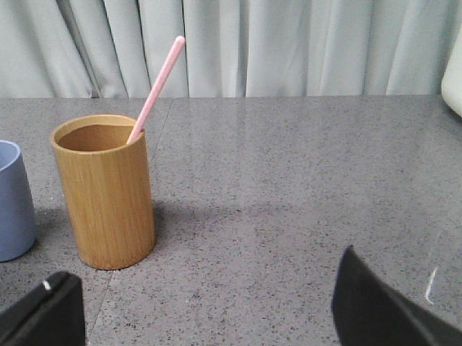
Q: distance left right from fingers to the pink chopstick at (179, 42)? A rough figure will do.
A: Left by 2 cm.
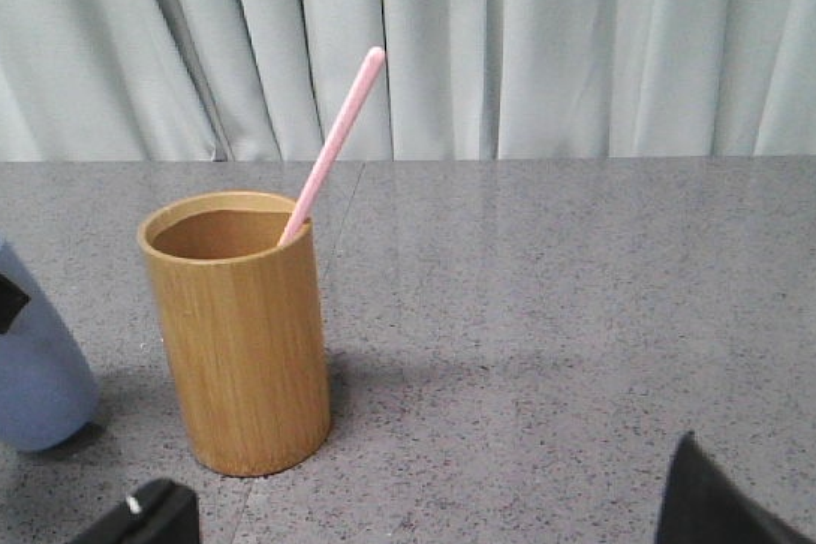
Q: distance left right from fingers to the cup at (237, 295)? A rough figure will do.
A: Left by 8 cm.
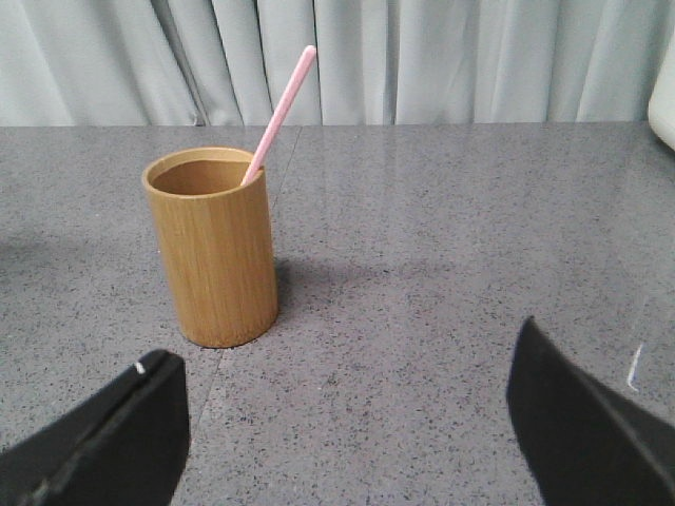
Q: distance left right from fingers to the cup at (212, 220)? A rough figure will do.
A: Left by 8 cm.
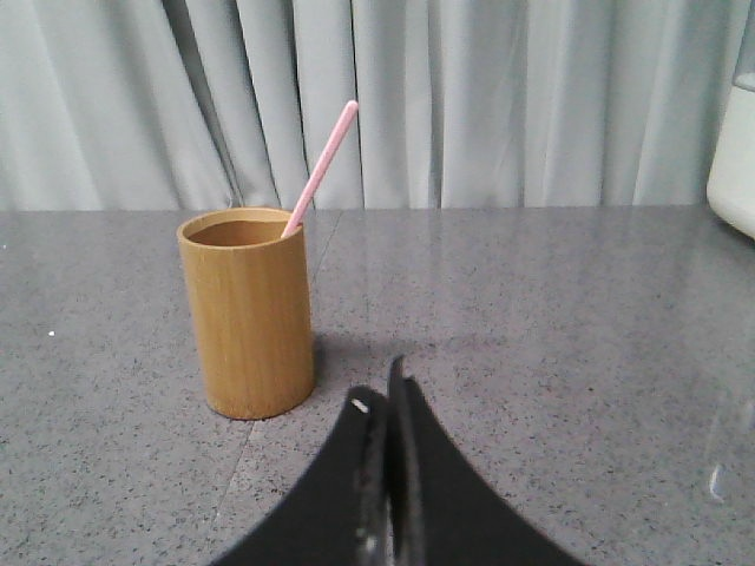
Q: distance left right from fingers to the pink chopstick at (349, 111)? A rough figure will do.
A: Left by 2 cm.
